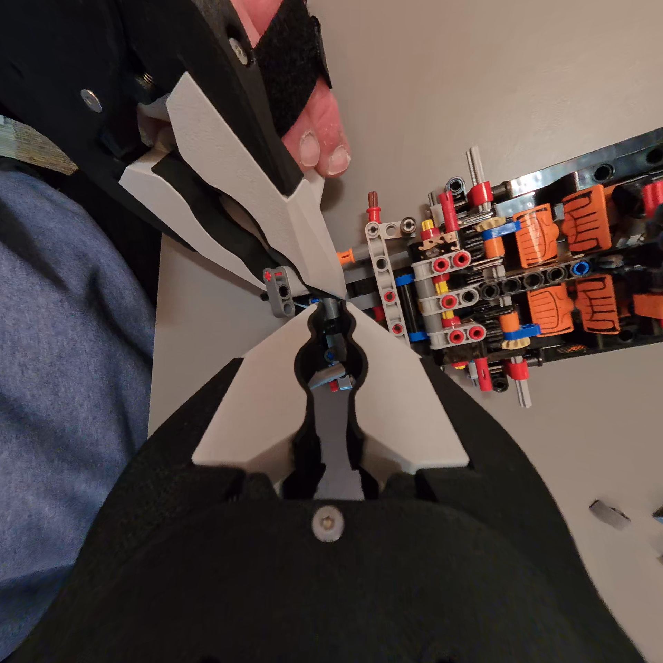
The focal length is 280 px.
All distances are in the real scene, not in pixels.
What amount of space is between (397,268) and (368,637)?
0.13m

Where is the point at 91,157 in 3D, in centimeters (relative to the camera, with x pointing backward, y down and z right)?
(-10.8, -6.8, -9.3)

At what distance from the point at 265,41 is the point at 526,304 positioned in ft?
0.47

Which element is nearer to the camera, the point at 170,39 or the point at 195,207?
the point at 170,39

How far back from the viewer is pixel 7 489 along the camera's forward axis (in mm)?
173

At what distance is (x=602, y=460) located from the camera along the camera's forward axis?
0.15 metres

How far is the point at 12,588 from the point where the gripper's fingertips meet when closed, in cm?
29.4

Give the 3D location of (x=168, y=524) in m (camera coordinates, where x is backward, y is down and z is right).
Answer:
(-0.052, 0.036, -0.031)

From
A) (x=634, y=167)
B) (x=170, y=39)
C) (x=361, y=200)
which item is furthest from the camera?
(x=361, y=200)

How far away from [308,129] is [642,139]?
5.24 inches

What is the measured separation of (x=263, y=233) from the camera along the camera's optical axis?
0.11 meters

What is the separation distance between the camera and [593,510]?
15.6 cm

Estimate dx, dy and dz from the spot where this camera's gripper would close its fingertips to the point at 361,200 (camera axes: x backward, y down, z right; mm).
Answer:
(-7, -60, 17)

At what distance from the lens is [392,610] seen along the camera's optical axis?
0.132 ft

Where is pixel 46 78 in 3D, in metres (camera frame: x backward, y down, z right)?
(-0.083, -0.076, -0.085)

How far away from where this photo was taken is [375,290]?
0.15 metres

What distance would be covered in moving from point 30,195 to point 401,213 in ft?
1.02

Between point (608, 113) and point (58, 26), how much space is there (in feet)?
0.66

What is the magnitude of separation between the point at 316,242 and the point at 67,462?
9.19 inches

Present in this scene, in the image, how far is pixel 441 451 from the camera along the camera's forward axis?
0.07 meters

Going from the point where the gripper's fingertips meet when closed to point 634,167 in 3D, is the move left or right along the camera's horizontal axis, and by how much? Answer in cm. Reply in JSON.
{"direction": "right", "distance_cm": 11.3}

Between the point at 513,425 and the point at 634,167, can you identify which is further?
the point at 513,425

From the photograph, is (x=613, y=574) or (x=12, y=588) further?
(x=12, y=588)

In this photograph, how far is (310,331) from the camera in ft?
0.35

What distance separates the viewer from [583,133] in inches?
5.00

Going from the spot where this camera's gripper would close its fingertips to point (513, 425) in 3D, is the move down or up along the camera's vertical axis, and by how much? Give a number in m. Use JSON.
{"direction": "down", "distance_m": 0.069}

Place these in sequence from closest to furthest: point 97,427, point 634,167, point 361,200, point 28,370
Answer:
point 634,167 < point 361,200 < point 28,370 < point 97,427
